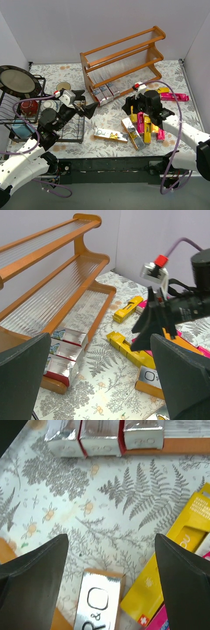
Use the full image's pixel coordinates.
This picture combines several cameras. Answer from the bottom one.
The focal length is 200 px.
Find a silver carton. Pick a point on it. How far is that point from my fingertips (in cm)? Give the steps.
Where the fingertips would meet: at (110, 538), depth ~ 14.9 cm
Silver carton: at (96, 601), depth ~ 21.9 cm
Ahead = object depth - fingertip depth = 21.9 - 14.9 = 7.0 cm
Right of the fingertips ~ -1.6 cm
Down from the fingertips ~ 8.0 cm
Total distance = sqrt(ahead**2 + right**2 + down**2) = sqrt(7.0**2 + (-1.6)**2 + 8.0**2) = 10.7 cm
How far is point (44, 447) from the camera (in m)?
0.33
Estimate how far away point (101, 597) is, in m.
0.22
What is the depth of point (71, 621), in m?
0.26
